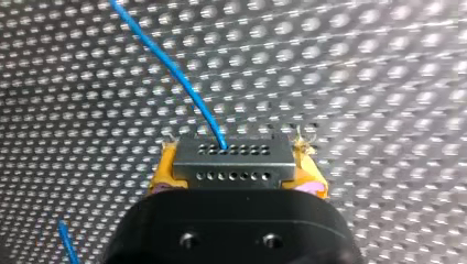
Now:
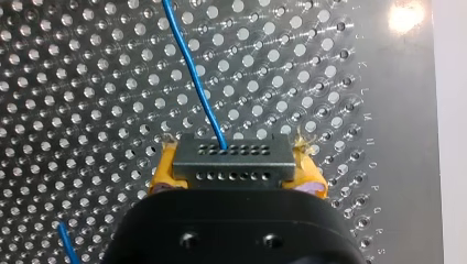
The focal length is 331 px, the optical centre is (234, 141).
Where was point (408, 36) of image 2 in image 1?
out of view
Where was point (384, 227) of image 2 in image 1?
out of view
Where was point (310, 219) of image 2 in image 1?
on the gripper
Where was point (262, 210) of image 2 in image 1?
on the gripper
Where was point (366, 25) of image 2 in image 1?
out of view
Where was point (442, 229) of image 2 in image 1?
out of view
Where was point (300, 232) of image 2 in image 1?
on the gripper
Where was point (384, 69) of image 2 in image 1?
out of view
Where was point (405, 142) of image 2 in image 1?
out of view
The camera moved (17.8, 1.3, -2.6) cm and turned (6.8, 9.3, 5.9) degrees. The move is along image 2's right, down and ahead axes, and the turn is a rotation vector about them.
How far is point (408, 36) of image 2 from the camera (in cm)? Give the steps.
Match in image 1: out of view, so can't triangulate
Estimated depth ≈ 24.9 cm
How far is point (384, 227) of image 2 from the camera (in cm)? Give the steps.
Match in image 1: out of view, so can't triangulate
Estimated depth ≈ 29.8 cm
